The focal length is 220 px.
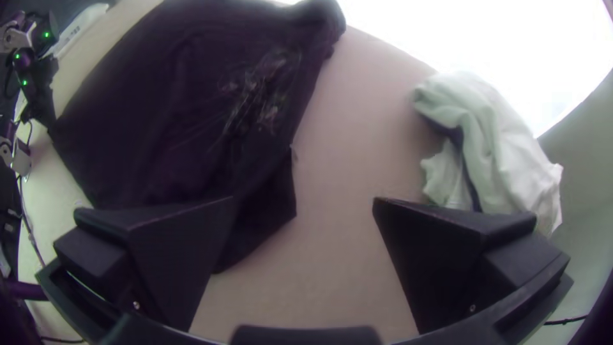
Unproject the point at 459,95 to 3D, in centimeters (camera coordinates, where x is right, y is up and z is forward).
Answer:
(19.9, 6.7, 23.1)

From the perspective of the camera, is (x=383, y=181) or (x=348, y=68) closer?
(x=383, y=181)

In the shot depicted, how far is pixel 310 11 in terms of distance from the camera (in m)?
0.336

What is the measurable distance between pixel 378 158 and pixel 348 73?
0.152 m

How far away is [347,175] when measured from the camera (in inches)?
10.59

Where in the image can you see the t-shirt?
[165,108]

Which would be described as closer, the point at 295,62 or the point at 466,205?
the point at 466,205

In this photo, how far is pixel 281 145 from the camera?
24.4 centimetres

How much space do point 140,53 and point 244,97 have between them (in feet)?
0.903

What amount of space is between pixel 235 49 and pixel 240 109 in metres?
0.131

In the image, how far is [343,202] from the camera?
0.832 feet

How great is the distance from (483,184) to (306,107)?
0.253 m

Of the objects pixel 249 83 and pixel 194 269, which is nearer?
pixel 194 269

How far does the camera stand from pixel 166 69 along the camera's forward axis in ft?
0.982

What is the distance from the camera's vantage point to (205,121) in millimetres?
270

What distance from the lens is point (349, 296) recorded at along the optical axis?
0.204m

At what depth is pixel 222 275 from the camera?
0.649ft

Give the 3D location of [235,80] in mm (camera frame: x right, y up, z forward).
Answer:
(-104, 95, 295)
